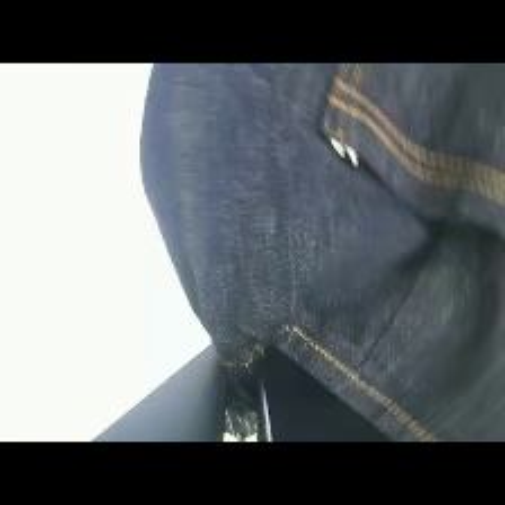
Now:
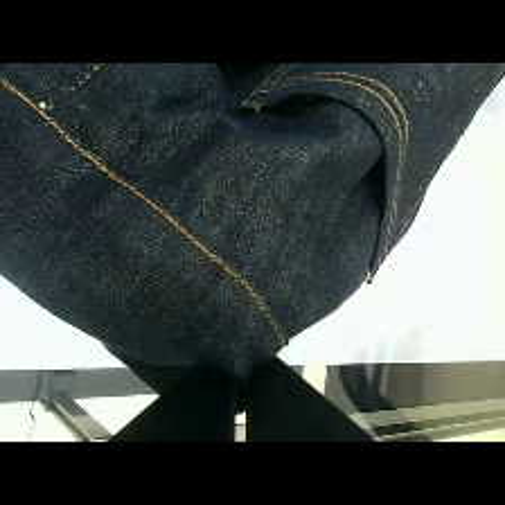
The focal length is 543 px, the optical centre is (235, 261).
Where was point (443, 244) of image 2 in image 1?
out of view
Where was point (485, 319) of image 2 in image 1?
out of view
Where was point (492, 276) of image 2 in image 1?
out of view
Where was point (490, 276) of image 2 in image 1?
out of view
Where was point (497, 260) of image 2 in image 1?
out of view
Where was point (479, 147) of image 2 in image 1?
out of view
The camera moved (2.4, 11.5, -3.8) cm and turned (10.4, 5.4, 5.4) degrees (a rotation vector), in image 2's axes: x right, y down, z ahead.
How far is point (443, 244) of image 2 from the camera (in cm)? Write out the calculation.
Same point in image 1: out of view, so can't triangulate
Depth ≈ 40.6 cm
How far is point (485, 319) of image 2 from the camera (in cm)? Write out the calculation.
Same point in image 1: out of view, so can't triangulate
Depth ≈ 45.0 cm
